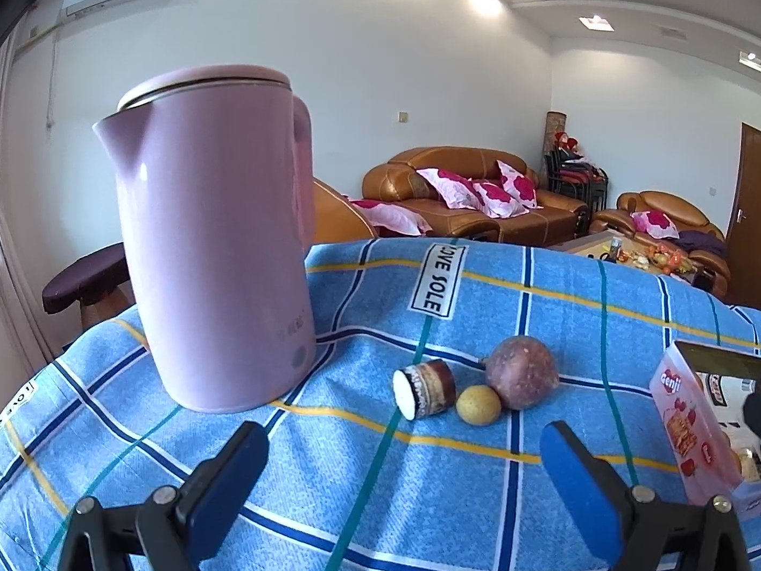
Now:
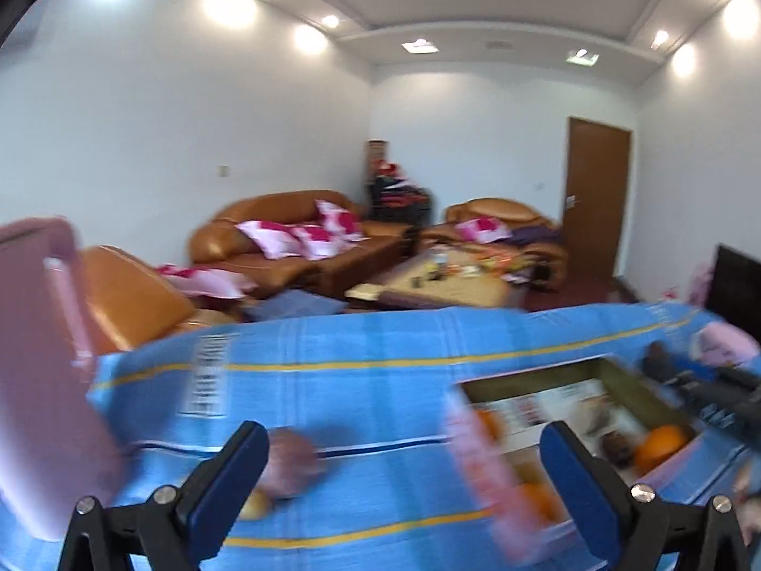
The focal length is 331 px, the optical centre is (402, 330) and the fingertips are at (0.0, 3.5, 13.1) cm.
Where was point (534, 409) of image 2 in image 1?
[719, 391]
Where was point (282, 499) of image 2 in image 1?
[510, 409]
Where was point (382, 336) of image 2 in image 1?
[608, 282]
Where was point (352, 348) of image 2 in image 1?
[581, 286]
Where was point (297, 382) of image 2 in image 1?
[529, 303]
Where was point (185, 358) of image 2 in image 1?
[415, 257]
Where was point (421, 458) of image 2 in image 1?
[632, 404]
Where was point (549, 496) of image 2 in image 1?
[743, 465]
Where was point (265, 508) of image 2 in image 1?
[495, 415]
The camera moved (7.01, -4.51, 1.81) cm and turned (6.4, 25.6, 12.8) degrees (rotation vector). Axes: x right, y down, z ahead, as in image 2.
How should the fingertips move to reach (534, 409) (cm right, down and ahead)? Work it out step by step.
In image 1: (719, 391)
Lens distortion: too large to triangulate
Estimated depth ≈ 28.9 cm
Right of the camera ≈ 12.5 cm
Down from the camera ≈ 7.5 cm
Offset = (right, down, depth) - fingertips = (12.5, 7.5, 28.9) - (0.0, 3.5, 13.1) = (12.5, 4.0, 15.8) cm
Between the fingers? no
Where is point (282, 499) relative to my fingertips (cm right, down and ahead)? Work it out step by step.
In image 1: (510, 409)
Lens distortion: too large to triangulate
Estimated depth ≈ 19.4 cm
Right of the camera ≈ -8.2 cm
Down from the camera ≈ 11.6 cm
Offset = (right, down, depth) - fingertips = (-8.2, 11.6, 19.4) - (0.0, 3.5, 13.1) = (-8.2, 8.1, 6.3) cm
Between the fingers? no
